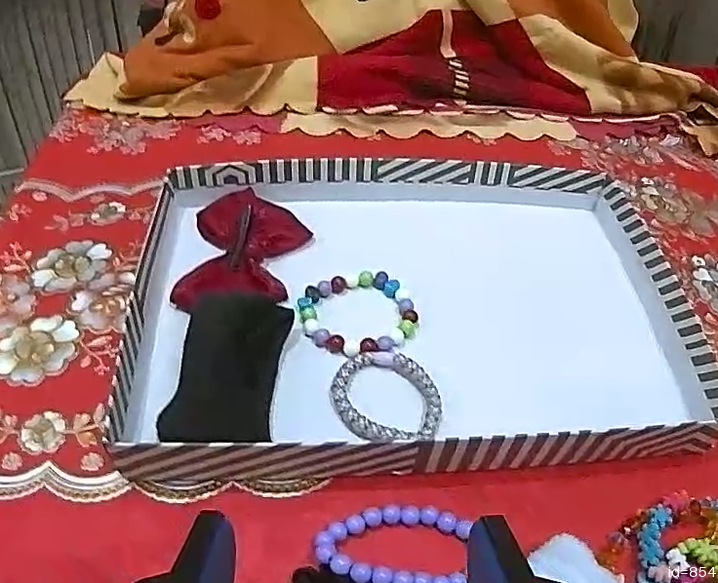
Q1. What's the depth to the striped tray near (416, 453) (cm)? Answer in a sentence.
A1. The distance between the camera and the striped tray near (416, 453) comes out to 26.7 cm.

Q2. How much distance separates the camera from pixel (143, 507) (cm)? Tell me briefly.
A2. The depth of pixel (143, 507) is 26.9 cm.

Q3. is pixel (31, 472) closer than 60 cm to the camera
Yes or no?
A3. Yes.

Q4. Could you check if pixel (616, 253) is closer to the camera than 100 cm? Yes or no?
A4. Yes.

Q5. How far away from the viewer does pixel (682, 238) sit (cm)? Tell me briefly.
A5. Pixel (682, 238) lies at roughly 44.9 cm from the camera.

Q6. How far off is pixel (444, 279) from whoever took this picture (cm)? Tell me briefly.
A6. The range from the camera to pixel (444, 279) is 38.8 cm.

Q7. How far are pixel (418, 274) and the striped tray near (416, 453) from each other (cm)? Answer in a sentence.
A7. A straight line from pixel (418, 274) to the striped tray near (416, 453) would be 15.0 cm long.

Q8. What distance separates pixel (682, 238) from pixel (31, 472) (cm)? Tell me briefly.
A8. distance from pixel (682, 238) to pixel (31, 472) is roughly 49.7 cm

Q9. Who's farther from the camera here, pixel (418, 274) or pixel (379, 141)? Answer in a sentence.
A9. Of pixel (418, 274) and pixel (379, 141), the camera is farther from pixel (379, 141).

